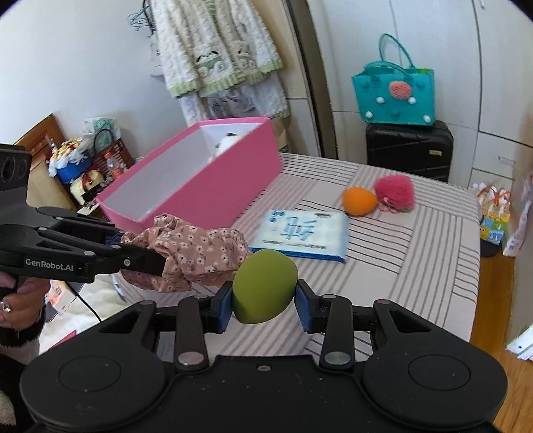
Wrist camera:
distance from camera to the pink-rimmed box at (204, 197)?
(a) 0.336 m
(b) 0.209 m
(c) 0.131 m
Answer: (a) 0.336 m
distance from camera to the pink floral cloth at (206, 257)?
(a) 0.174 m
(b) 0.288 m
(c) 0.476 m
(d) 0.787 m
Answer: (a) 0.174 m
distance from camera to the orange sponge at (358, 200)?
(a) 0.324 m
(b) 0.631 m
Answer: (a) 0.324 m
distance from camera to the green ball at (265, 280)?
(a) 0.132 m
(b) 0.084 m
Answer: (a) 0.132 m
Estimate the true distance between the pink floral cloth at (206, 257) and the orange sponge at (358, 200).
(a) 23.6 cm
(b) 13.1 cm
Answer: (a) 23.6 cm
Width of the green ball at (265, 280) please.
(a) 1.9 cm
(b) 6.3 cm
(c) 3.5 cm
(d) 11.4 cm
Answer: (c) 3.5 cm
